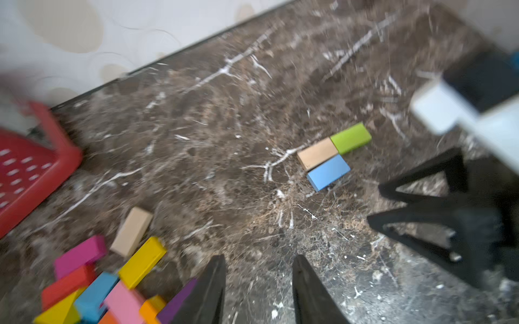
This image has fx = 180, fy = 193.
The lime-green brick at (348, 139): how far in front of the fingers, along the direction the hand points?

The lime-green brick at (348, 139) lies ahead of the gripper tips, along the gripper axis, by 21.6 cm.

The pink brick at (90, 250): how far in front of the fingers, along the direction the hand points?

The pink brick at (90, 250) lies ahead of the gripper tips, along the gripper axis, by 11.8 cm.

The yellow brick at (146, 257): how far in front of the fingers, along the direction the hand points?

The yellow brick at (146, 257) lies ahead of the gripper tips, along the gripper axis, by 11.0 cm.

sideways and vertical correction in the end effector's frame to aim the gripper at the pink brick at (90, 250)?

The alignment correction needed for the pink brick at (90, 250) in gripper coordinates is 24.2 cm left and 13.9 cm down.

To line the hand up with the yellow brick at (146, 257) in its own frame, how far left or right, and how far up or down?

The in-plane displacement from the gripper axis to the yellow brick at (146, 257) amounts to 15.6 cm left and 14.1 cm down.

